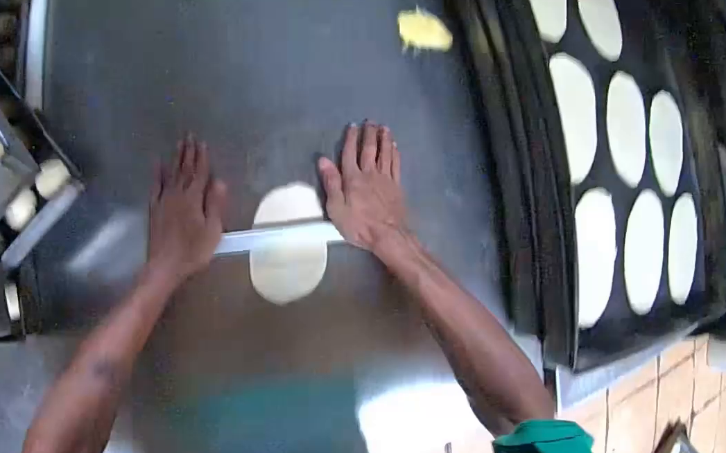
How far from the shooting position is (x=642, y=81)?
21.34 inches

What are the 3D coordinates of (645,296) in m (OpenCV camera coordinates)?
(0.412, 0.095, 0.506)

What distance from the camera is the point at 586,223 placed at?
18.67 inches

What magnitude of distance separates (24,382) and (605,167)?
814mm

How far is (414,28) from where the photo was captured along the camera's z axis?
1.857 ft

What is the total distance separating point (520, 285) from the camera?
1.652 feet

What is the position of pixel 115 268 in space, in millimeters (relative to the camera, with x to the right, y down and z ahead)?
(-304, 54, 465)

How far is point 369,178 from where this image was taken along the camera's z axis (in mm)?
484

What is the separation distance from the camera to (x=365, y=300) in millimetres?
500

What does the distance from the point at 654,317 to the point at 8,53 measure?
38.69 inches

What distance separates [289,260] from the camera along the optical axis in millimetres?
478

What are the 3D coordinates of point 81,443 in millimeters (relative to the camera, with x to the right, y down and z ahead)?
(-213, 177, 252)

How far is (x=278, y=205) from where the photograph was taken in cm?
49.1

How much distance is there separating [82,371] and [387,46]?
53.4 cm

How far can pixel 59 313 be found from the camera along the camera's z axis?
1.422 feet
